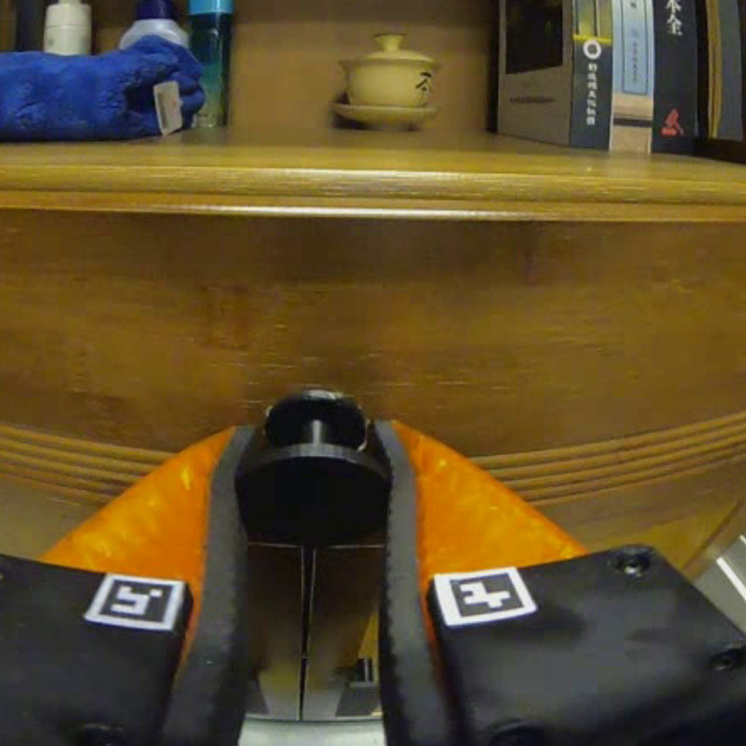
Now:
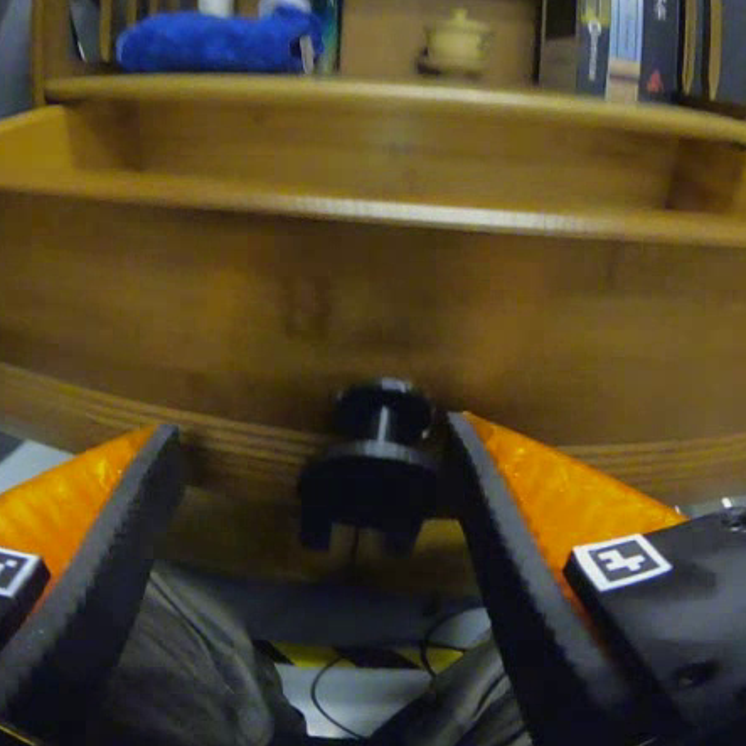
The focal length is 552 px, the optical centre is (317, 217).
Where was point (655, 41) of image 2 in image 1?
[671, 66]
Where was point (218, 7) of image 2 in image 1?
[67, 46]
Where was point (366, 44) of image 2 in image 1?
[264, 90]
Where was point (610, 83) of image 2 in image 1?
[615, 129]
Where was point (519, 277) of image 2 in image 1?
moved
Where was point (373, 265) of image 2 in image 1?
moved
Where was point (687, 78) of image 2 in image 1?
[716, 117]
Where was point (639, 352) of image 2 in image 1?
moved
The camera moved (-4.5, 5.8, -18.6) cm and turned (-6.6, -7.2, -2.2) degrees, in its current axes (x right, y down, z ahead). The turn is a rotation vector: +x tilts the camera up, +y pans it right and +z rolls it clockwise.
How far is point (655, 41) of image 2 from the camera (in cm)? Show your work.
Match in image 1: (671, 66)
Lens distortion: too large to triangulate
Depth ≈ 46.1 cm
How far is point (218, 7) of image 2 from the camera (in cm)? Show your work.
Match in image 1: (67, 46)
Lens distortion: too large to triangulate
Depth ≈ 67.2 cm
